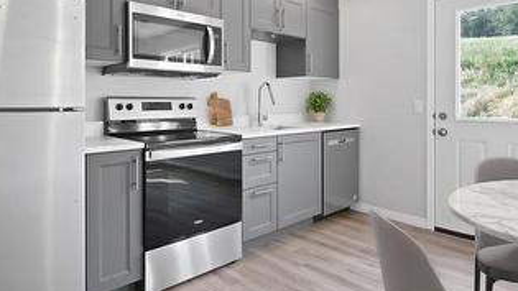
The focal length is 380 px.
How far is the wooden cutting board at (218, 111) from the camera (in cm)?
322.9
